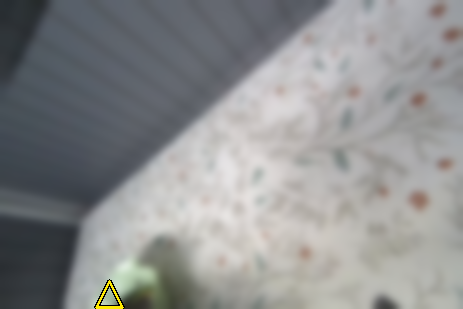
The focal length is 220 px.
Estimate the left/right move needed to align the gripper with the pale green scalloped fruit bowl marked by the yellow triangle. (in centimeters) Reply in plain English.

27.5 cm left to line up with the pale green scalloped fruit bowl marked by the yellow triangle.

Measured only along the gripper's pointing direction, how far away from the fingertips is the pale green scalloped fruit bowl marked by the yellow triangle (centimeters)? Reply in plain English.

About 21.4 cm along the axis.

